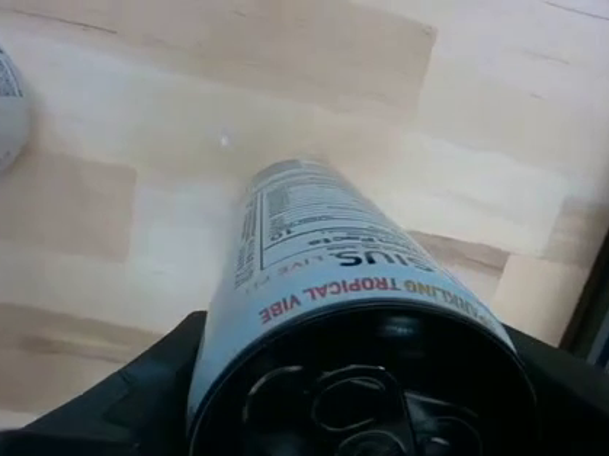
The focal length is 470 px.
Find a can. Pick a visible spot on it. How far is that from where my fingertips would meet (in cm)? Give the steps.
Where the fingertips would meet: at (358, 337), depth ≈ 10.9 cm
Can: at (362, 413), depth ≈ 6.8 cm
Forward = object depth - fingertip depth = 6.8 - 10.9 = -4.1 cm
Right of the fingertips ≈ -0.3 cm
Down from the fingertips ≈ 0.4 cm
Total distance = √(forward² + right² + down²) = √((-4.1)² + (-0.3)² + 0.4²) = 4.1 cm
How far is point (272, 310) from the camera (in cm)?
6.6
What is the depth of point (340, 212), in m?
0.101
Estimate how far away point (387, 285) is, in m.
0.066
